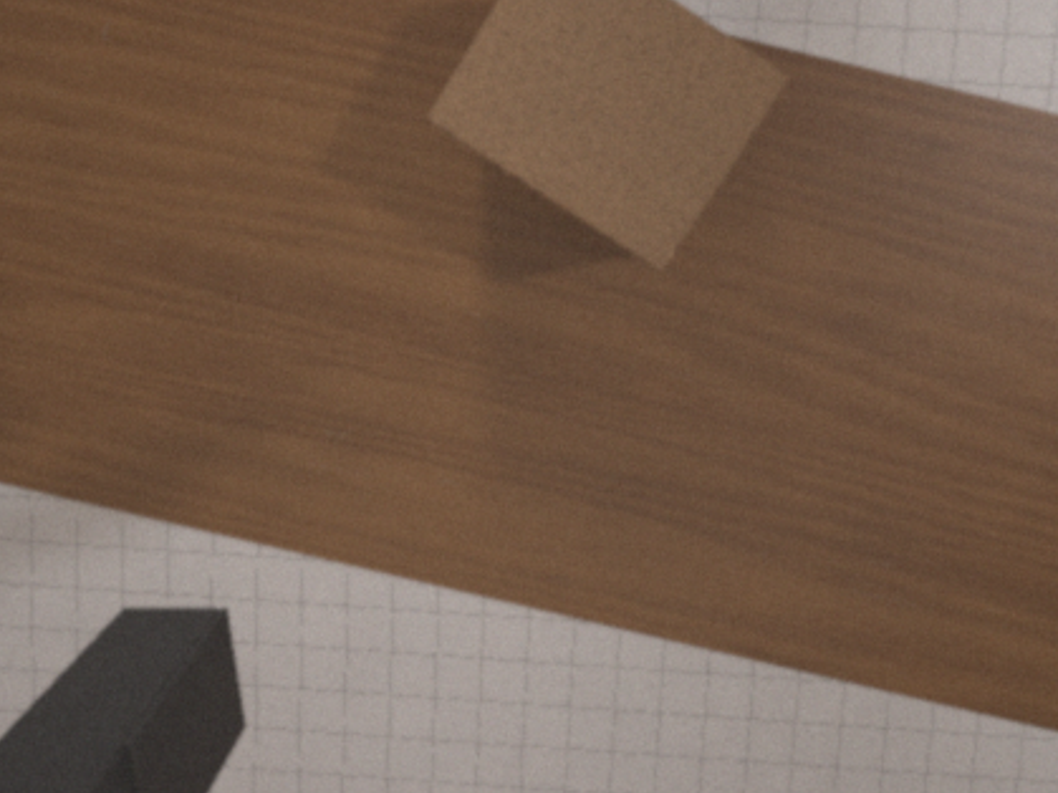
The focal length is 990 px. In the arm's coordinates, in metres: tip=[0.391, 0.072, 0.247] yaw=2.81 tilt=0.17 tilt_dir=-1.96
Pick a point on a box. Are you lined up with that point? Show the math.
Box: at (607, 94)
Spot straight below the gripper: (651, 299)
Offset right in the image ≈ -0.011 m
Offset up in the image ≈ 0.065 m
Image right, in the arm's axes = (cos(yaw), sin(yaw)) = (cos(2.81), sin(2.81)) = (-0.946, 0.326)
Image up, in the arm's axes = (-sin(yaw), cos(yaw)) = (-0.326, -0.946)
Move = offset right × image right + offset up × image up = -0.011 × (-0.946, 0.326) + 0.065 × (-0.326, -0.946) = (-0.011, -0.065) m
Goal = tip + move = (0.391, 0.072) + (-0.011, -0.065) = (0.380, 0.007) m
Distance to move = √((-0.011)² + (-0.065)²) = 0.066 m
Lined up (within 0.02 m)? 0.066 ≥ 0.02, so no
